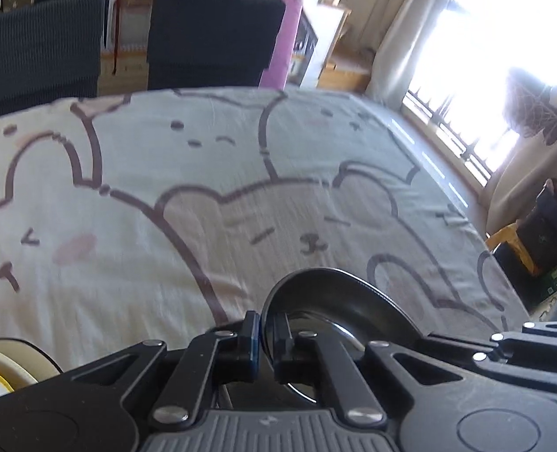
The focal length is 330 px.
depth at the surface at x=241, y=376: 9.3 centimetres
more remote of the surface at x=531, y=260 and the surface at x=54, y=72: The surface at x=531, y=260
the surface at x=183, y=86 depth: 95.4 centimetres
